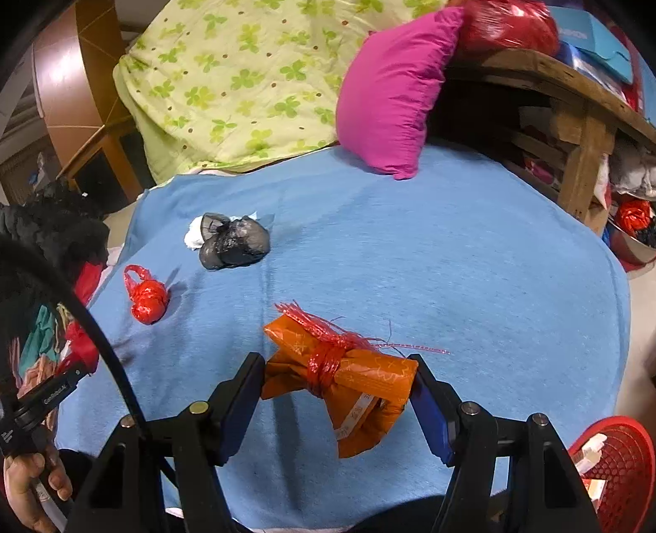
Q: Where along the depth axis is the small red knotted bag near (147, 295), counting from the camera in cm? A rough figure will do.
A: ~30 cm
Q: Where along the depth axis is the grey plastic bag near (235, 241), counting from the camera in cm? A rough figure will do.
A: ~31 cm
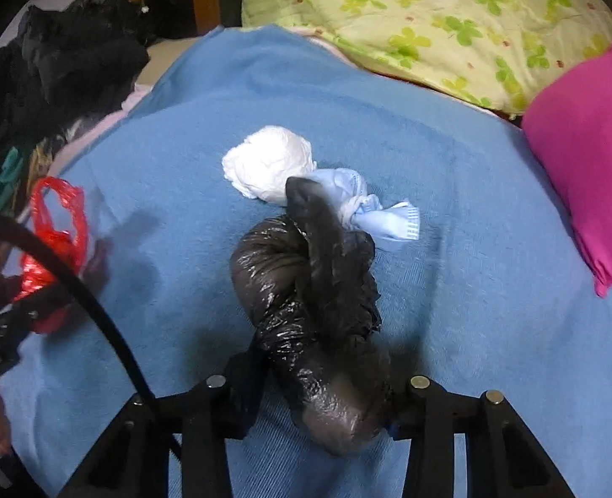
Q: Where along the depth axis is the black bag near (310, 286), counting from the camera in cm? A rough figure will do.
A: ~10 cm
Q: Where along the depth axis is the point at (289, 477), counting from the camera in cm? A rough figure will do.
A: ~9 cm
